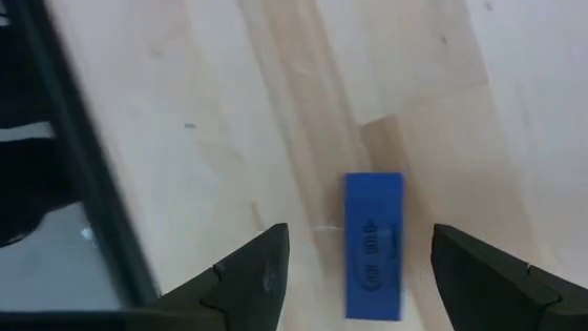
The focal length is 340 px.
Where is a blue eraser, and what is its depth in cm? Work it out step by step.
Location: (375, 260)
Opposite edges: (373, 173), (373, 319)
Span in the image = 319 - 173 = 146 px
True span ~ 4.5 cm
Distance = focal length * true span / span in the image = 340 * 4.5 / 146 = 10.5 cm
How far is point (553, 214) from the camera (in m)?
0.105
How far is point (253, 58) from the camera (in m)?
0.114
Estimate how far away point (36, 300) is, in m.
0.141
